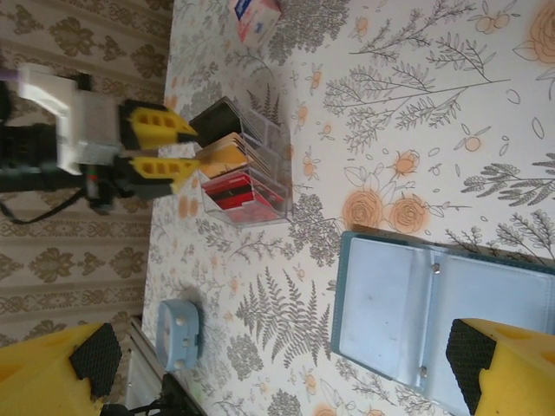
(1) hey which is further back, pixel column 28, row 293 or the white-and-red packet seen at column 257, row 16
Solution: Pixel column 28, row 293
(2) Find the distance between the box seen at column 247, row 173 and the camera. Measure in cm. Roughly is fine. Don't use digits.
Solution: Thirty-three centimetres
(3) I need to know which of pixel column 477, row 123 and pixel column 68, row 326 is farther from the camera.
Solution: Pixel column 68, row 326
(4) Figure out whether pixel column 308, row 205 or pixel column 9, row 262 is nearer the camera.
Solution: Pixel column 308, row 205
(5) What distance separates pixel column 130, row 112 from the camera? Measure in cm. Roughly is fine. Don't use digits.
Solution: Twenty-nine centimetres
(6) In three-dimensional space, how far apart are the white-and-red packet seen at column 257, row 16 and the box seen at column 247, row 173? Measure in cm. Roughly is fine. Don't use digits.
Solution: Nineteen centimetres
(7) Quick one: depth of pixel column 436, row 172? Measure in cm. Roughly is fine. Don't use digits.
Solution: Twenty-four centimetres
